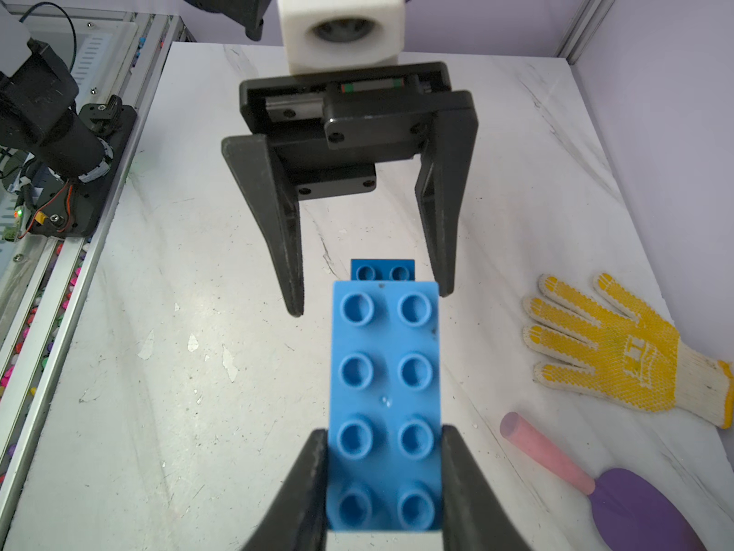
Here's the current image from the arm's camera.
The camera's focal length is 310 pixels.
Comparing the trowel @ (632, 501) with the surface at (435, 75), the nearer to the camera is the surface at (435, 75).
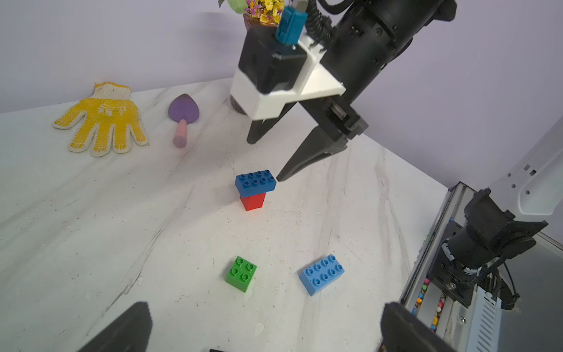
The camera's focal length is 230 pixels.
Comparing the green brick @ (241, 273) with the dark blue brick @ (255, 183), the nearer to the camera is the green brick.
